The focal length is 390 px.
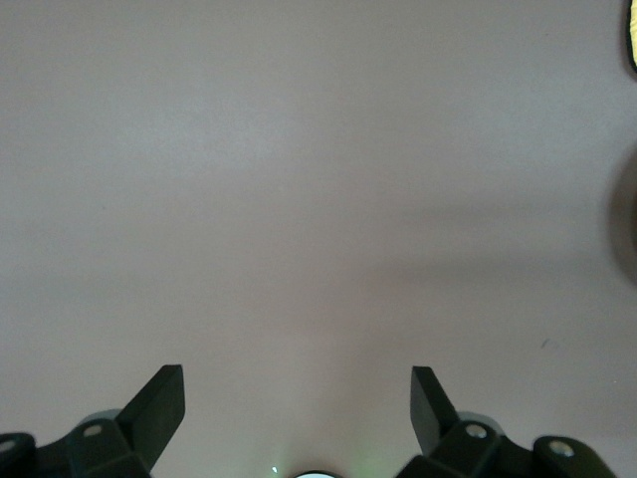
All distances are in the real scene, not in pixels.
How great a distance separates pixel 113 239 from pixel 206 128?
0.783ft

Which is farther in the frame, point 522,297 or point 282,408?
point 282,408

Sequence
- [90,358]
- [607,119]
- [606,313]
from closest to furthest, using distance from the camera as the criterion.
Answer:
[607,119] < [606,313] < [90,358]

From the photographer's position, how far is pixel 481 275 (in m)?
0.61

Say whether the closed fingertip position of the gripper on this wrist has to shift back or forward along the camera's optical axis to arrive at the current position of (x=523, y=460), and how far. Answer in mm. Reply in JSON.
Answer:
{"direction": "back", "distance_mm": 65}

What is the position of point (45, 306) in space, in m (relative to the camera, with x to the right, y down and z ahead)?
(-0.475, 0.108, 0.656)

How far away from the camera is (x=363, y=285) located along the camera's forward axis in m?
0.62

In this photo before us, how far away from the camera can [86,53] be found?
1.871 ft

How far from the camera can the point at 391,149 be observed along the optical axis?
22.78 inches

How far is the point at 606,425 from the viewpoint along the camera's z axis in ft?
2.16

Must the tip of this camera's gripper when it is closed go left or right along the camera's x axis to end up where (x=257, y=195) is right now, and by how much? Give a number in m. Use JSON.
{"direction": "left", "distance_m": 0.090}

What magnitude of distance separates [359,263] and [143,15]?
48.8 cm

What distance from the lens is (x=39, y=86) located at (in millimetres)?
583

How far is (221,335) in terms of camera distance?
65.3 centimetres

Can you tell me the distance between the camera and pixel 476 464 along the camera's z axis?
0.09 metres

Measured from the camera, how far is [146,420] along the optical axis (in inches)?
4.71

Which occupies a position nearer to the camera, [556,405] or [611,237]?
[611,237]

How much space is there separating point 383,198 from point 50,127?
1.737 feet

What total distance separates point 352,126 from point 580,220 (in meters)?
0.38

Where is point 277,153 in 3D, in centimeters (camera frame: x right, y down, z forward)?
(-6.8, -13.6, 58.7)

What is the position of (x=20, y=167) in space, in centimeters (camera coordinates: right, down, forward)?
(-48.0, -12.0, 61.0)

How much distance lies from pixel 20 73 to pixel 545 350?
936mm

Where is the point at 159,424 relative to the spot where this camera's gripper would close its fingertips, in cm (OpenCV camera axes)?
(-4.4, -0.1, -3.5)

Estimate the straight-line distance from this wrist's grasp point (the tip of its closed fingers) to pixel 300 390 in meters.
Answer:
0.54

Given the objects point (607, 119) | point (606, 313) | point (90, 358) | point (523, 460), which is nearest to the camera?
point (523, 460)

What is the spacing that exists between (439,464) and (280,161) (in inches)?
21.24

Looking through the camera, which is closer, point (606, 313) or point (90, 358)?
point (606, 313)
